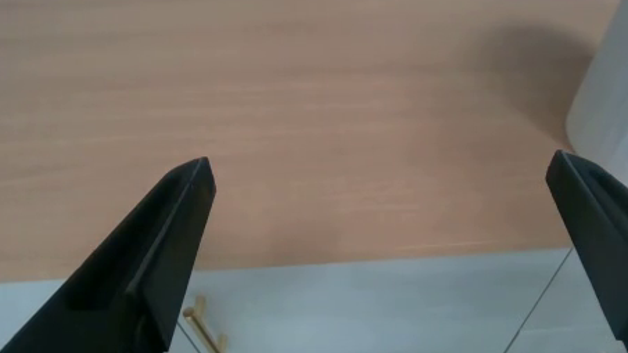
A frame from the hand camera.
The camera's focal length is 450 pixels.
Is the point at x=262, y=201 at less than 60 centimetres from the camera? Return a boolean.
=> true
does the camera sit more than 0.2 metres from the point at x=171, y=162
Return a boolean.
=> true
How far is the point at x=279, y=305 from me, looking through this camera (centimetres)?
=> roughly 44.7 centimetres
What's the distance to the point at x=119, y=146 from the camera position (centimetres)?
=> roughly 46.4 centimetres
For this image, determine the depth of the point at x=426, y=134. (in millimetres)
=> roughly 452 millimetres
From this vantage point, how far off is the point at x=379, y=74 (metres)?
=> roughly 0.529 metres
